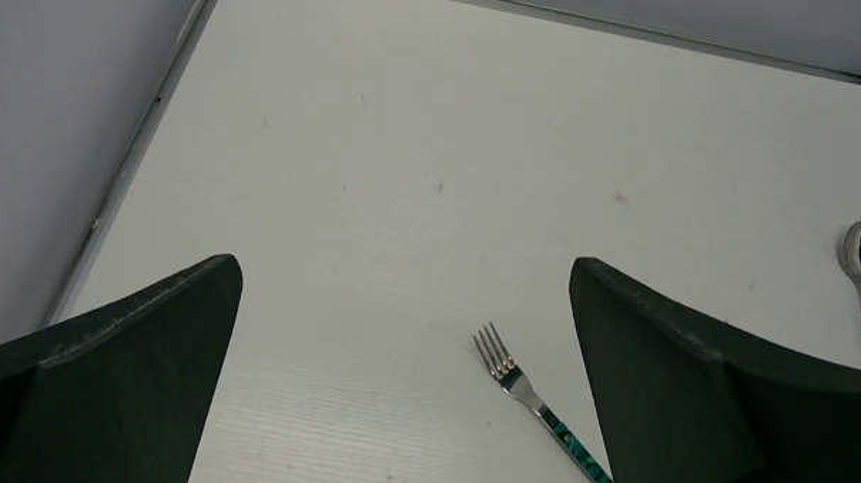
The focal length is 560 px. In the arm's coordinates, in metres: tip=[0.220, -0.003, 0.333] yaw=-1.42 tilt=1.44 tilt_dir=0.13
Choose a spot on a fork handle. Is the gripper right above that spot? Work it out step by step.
Fork handle: pixel (560, 432)
Where the gripper would land: (359, 449)
Gap right in the picture ≈ 0.160 m
Gap up in the picture ≈ 0.015 m
Picture right, in the arm's axes = (cos(yaw), sin(yaw)) = (cos(-1.42), sin(-1.42)) = (0.150, -0.989)
Picture up, in the arm's axes = (-sin(yaw), cos(yaw)) = (0.989, 0.150)
Move = gap right × picture right + gap up × picture up = 0.160 × (0.150, -0.989) + 0.015 × (0.989, 0.150) = (0.039, -0.156) m
Target = tip + move = (0.220, -0.003) + (0.039, -0.156) = (0.259, -0.159) m
Distance to move = √(0.039² + (-0.156)²) = 0.161 m
Lined up (within 0.02 m)? 0.161 ≥ 0.02, so no
